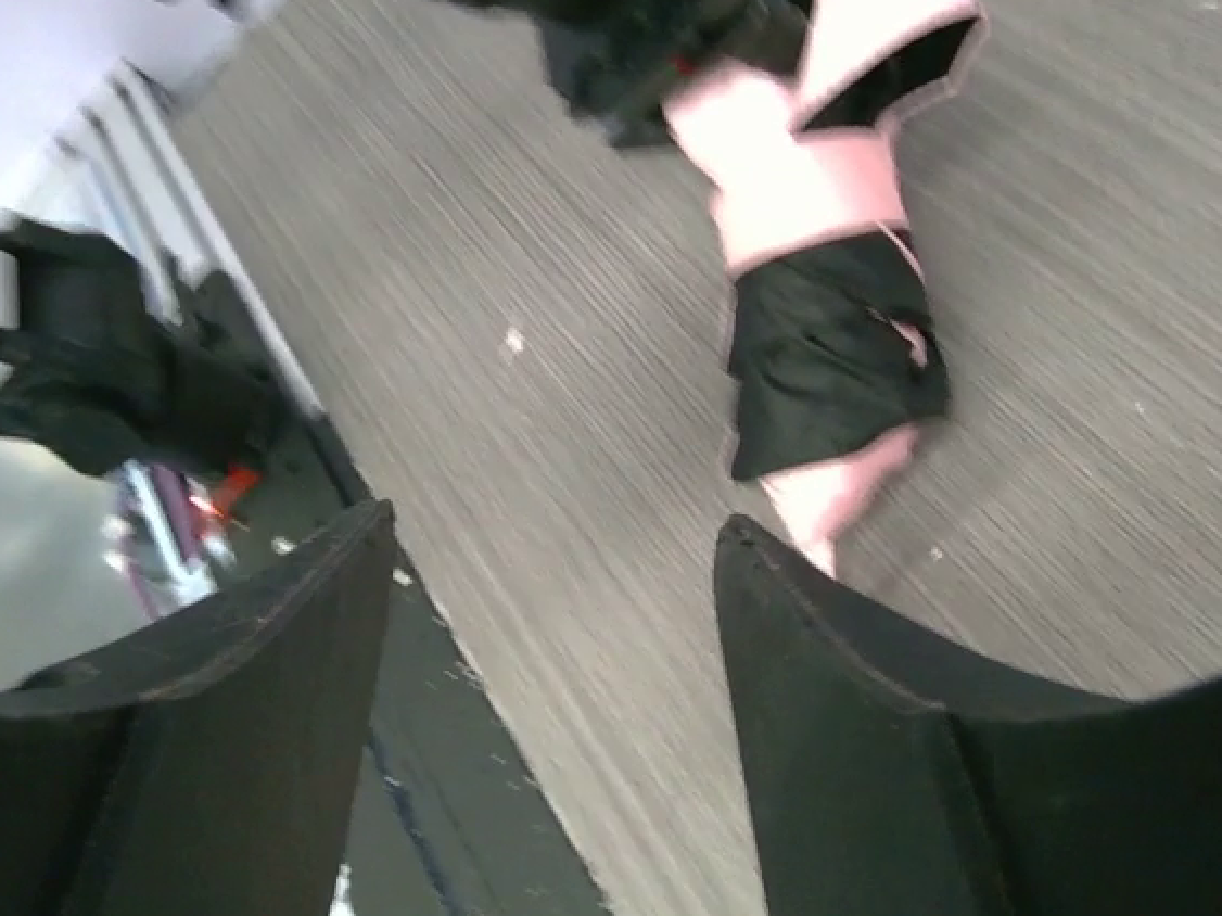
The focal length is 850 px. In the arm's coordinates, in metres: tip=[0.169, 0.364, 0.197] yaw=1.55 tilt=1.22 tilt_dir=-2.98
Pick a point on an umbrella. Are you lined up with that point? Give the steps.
Umbrella: pixel (806, 189)
Going straight down, the gripper lands at: (787, 612)
Offset right in the image: about 0.033 m
Offset up in the image: about 0.120 m
Image right, in the arm's axes = (cos(yaw), sin(yaw)) = (cos(1.55), sin(1.55)) = (0.021, 1.000)
Image up, in the arm's axes = (-sin(yaw), cos(yaw)) = (-1.000, 0.021)
Move = offset right * image right + offset up * image up = 0.033 * (0.021, 1.000) + 0.120 * (-1.000, 0.021) = (-0.119, 0.036) m
Goal = tip + move = (0.169, 0.364) + (-0.119, 0.036) = (0.050, 0.400) m
Length of the move = sqrt((-0.119)^2 + 0.036^2) = 0.124 m
Lined up (within 0.02 m)? 0.124 >= 0.02, so no
